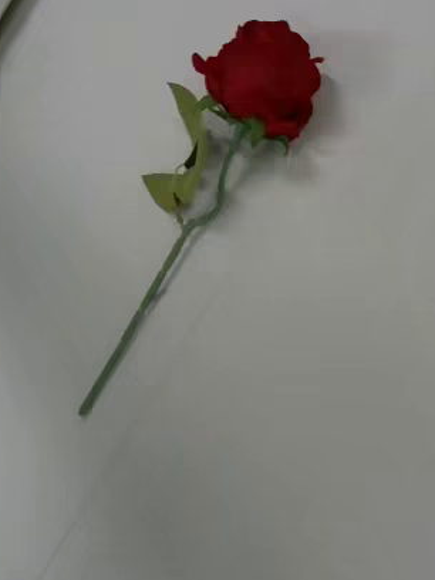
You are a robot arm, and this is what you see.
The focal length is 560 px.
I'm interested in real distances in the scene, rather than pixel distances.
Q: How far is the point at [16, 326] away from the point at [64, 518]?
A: around 184 millimetres
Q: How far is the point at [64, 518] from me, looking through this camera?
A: around 414 millimetres
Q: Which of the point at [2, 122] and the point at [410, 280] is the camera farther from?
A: the point at [2, 122]
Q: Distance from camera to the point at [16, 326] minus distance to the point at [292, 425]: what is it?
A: around 178 millimetres
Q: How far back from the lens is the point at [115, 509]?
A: around 390 millimetres
